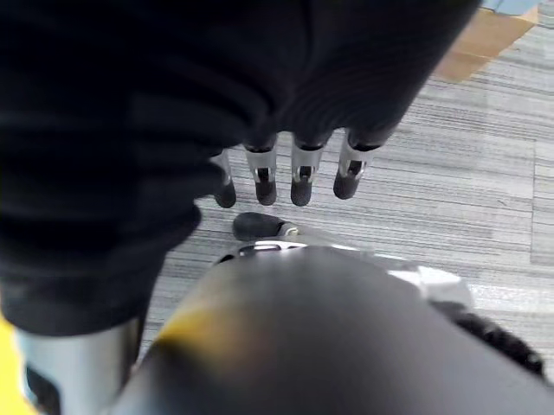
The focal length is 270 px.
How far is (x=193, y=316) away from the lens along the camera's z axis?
2.90 inches

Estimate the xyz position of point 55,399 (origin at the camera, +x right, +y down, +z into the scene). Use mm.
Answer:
(-52, 45, 68)

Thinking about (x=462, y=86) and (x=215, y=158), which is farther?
(x=462, y=86)

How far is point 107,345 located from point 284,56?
0.080m

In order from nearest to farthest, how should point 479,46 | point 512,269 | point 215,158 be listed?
point 215,158
point 479,46
point 512,269

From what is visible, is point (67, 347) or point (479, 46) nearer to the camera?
point (67, 347)

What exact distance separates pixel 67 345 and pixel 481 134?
0.858m

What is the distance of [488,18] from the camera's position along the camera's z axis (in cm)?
47.7

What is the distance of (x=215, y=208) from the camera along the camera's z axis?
0.571 meters

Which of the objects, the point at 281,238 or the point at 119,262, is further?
the point at 281,238

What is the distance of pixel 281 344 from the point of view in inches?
2.57

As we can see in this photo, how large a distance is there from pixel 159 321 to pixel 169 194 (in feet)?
1.894

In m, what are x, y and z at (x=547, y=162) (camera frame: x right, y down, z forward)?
(0.702, -0.145, 0.669)

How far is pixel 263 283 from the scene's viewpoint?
0.092 m

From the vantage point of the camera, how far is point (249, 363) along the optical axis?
6.3cm

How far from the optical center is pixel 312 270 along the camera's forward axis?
94 mm

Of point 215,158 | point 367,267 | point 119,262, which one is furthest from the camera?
point 215,158

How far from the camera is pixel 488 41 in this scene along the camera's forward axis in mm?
531

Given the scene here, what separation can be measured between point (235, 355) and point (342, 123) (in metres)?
0.084

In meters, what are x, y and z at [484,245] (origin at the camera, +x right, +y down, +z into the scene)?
(0.516, 0.057, 0.642)

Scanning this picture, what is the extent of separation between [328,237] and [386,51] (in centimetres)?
56.4

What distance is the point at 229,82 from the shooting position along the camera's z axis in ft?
0.201

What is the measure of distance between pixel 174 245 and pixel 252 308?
28 mm
